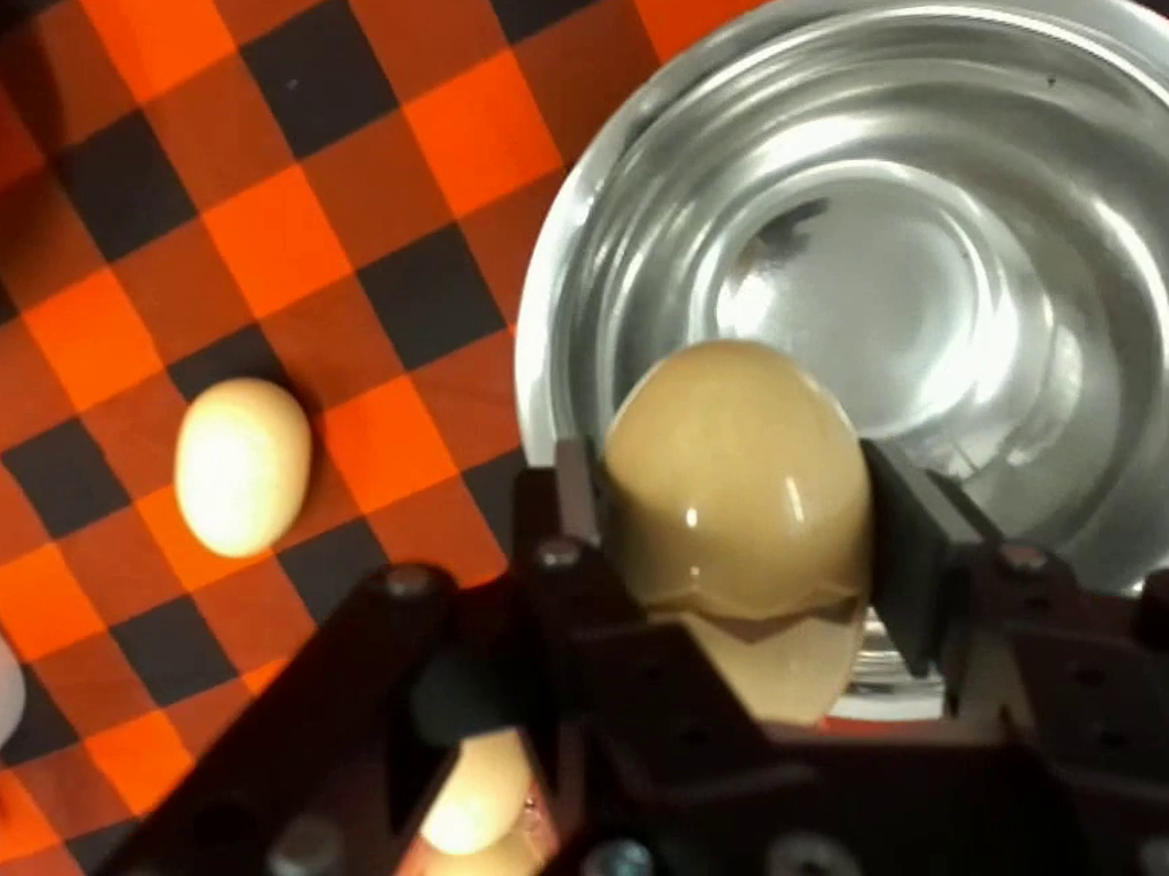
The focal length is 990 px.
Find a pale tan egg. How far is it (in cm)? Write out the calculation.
Position in the image: (733, 454)
Opposite edges: (729, 340), (746, 618)
Apparent size = sqrt((746 - 729)**2 + (618 - 340)**2) = 279 px
True size ~ 4.5 cm
Depth = focal length * true size / apparent size = 990 * 4.5 / 279 = 16.0 cm
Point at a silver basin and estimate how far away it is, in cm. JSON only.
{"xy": [949, 185], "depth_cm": 30.1}
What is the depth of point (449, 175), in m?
0.33
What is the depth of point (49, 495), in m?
0.38
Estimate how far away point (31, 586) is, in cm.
39.6
